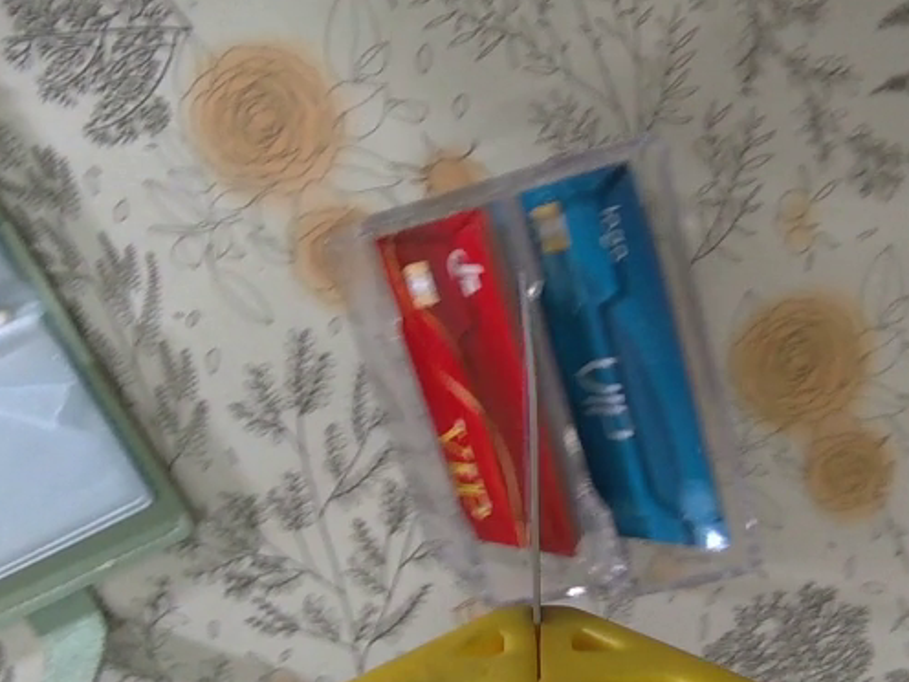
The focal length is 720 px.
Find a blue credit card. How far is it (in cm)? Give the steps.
Position in the image: (605, 299)
Endpoints: (573, 177), (666, 541)
Size in the image = √((666 - 573)² + (541 - 177)²) = 376 px
Physical size ≈ 9.2 cm
Depth = focal length · physical size / size in the image = 720 · 9.2 / 376 = 17.6 cm
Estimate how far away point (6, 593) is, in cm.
20.9
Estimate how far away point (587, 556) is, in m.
0.180
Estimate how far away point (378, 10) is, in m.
0.193
